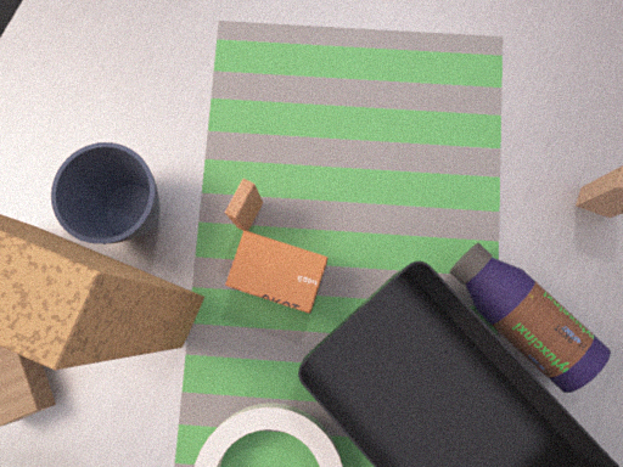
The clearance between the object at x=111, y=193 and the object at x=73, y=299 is 5 millimetres.
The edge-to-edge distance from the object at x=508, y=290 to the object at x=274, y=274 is 89 millimetres.
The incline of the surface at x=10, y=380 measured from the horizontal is 0°.
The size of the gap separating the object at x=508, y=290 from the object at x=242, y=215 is 149 millimetres.
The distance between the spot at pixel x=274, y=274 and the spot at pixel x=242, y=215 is 46 millimetres.
